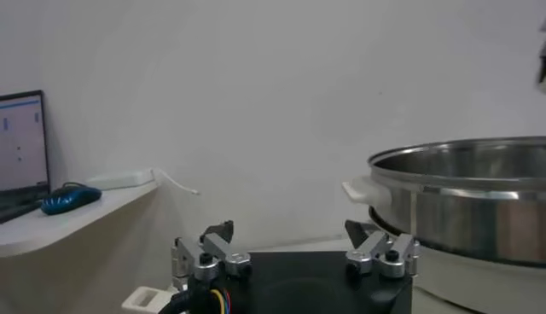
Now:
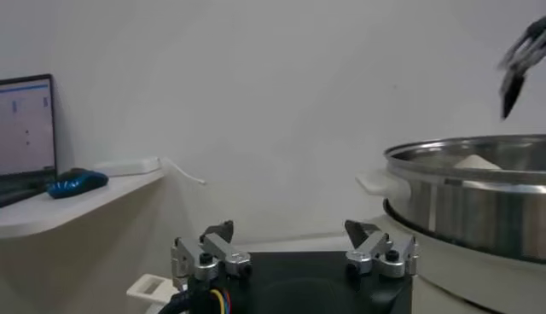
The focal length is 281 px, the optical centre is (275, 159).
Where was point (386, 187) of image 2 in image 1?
[367, 195]
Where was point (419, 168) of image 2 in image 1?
[399, 176]
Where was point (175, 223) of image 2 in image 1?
[170, 233]
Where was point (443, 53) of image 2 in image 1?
[426, 58]
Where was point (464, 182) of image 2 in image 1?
[442, 189]
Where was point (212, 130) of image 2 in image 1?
[204, 140]
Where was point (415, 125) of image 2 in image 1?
[402, 129]
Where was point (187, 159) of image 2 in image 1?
[180, 169]
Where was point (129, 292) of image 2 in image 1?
[124, 305]
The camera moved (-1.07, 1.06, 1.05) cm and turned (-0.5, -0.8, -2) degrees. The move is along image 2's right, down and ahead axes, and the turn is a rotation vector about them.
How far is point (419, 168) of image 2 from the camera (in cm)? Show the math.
In image 1: (399, 176)
Lens distortion: small
With the camera's turn undone = (399, 176) rotated by (0.5, 0.8, 2) degrees = (403, 178)
Shift in x = 403 - 419 = -16 px
Pixels from centre = 403 - 275 = 128 px
Depth = (focal length * move right - pixels from centre * move ahead) / shift = (281 * (-1.07) - 128 * 1.05) / (-16) = (-300.67 - 134.4) / (-16) = -435.07 / (-16) = 27.2 cm
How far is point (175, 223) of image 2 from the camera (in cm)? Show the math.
In image 1: (170, 233)
Lens distortion: small
With the camera's turn undone = (170, 233) rotated by (0.5, 0.8, 2) degrees = (172, 226)
Shift in x = 172 - 175 = -3 px, too small to triangulate
Depth: about 69.3 cm
